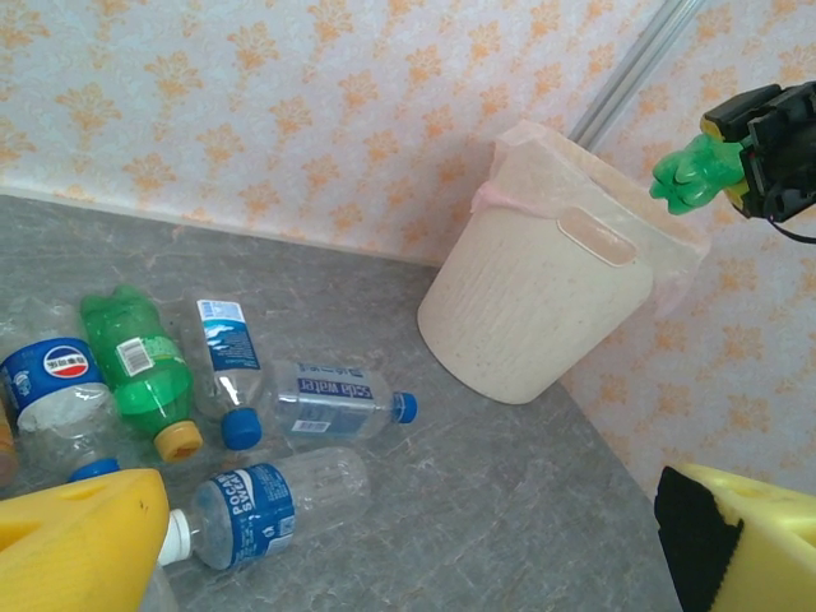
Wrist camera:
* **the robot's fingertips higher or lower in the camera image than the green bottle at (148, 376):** lower
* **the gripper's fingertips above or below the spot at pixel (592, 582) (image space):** above
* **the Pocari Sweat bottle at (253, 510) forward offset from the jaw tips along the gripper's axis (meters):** 0.168
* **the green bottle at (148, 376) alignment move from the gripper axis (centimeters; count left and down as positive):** (19.5, 13.8)
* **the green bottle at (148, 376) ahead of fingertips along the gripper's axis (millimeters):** 242
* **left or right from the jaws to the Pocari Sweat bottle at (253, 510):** left
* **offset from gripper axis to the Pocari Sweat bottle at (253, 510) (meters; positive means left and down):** (0.102, 0.193)
